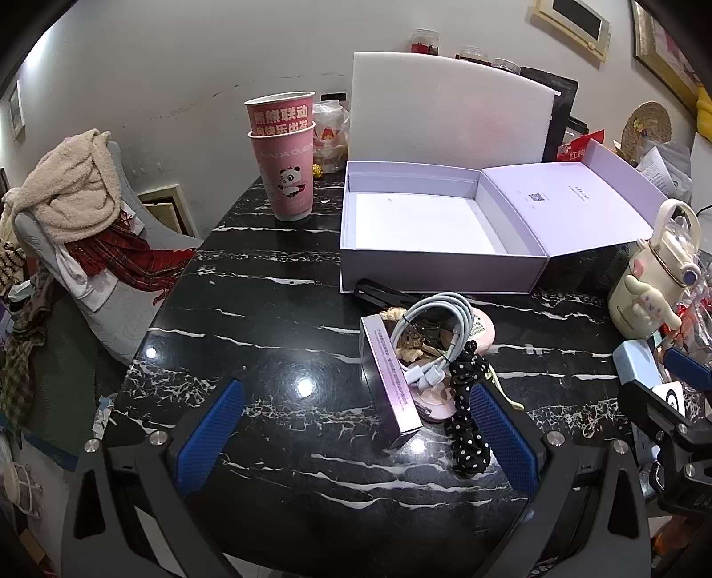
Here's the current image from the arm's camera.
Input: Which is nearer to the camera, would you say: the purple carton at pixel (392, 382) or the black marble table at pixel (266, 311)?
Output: The purple carton, it seems.
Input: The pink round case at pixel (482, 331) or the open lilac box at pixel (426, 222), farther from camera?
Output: The open lilac box is the farther one.
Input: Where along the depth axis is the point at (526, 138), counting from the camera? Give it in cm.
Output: That's 32.6cm.
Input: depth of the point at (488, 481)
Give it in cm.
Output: Roughly 15.5cm from the viewpoint.
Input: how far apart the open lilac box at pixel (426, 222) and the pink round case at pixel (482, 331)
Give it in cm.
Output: It's about 19.4cm.
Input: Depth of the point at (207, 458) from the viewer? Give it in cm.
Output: That's 7.0cm.
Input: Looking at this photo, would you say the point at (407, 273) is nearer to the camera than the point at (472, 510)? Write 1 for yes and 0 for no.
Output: 0
